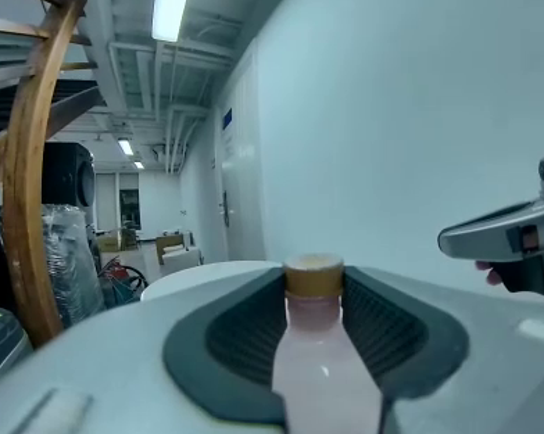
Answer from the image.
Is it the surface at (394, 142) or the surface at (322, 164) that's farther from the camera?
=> surface at (322, 164)
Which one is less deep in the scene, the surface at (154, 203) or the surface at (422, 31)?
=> surface at (422, 31)
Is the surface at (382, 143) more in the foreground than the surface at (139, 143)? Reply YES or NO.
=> YES
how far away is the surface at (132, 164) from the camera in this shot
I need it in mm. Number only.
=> 3647
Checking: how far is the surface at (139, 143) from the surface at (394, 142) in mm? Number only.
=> 3954
